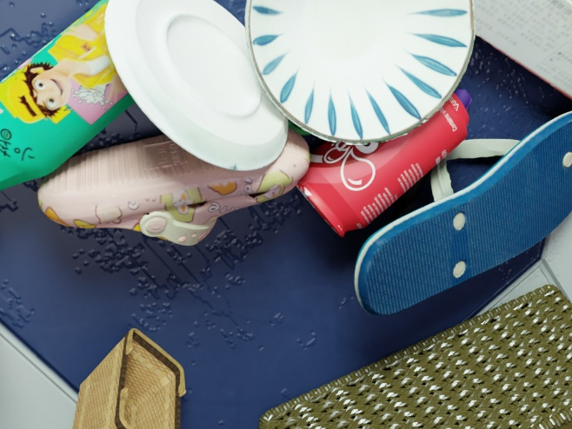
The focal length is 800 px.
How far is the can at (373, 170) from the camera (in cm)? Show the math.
Edges: (319, 214), (463, 89)
Real span ≈ 15.7 cm
Apparent span = √((463 - 319)² + (214 - 89)²) = 191 px
Depth = focal length × real span / apparent span = 800 × 15.7 / 191 = 65.8 cm
